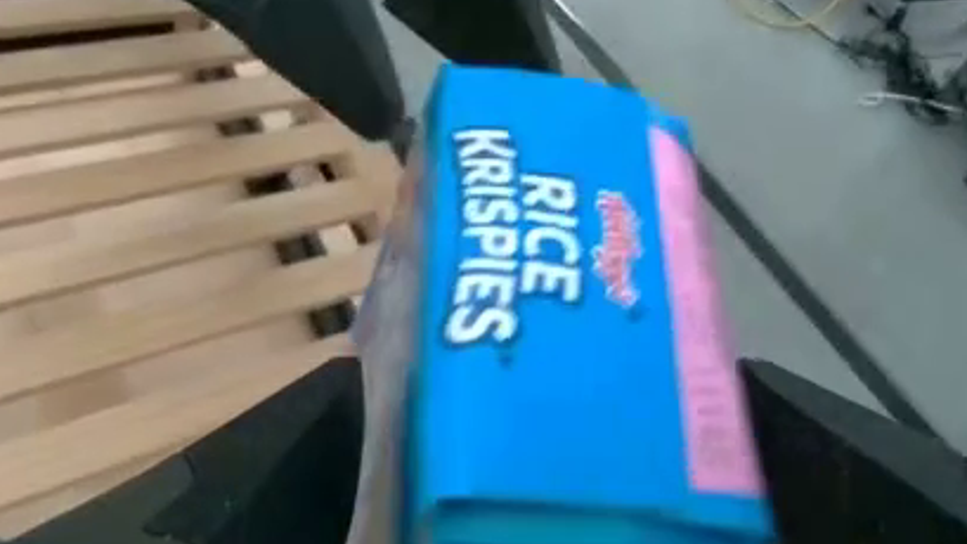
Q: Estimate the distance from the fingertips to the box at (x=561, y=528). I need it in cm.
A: 3.9
